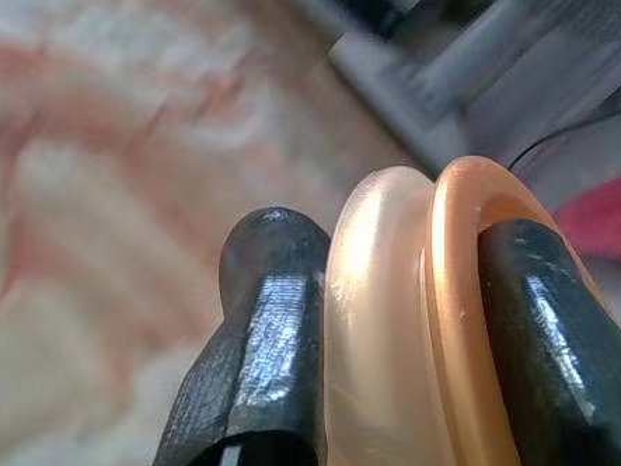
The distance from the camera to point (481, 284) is 3.0 inches.
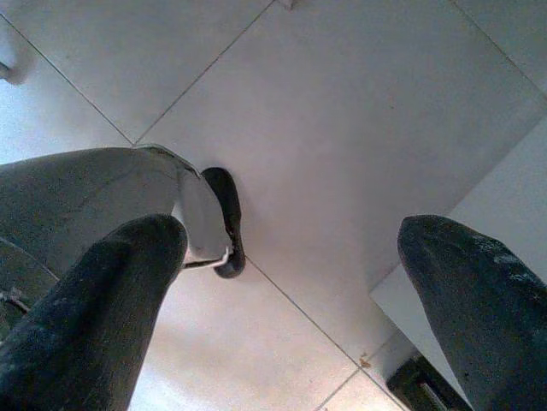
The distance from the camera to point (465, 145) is 23.7 inches.
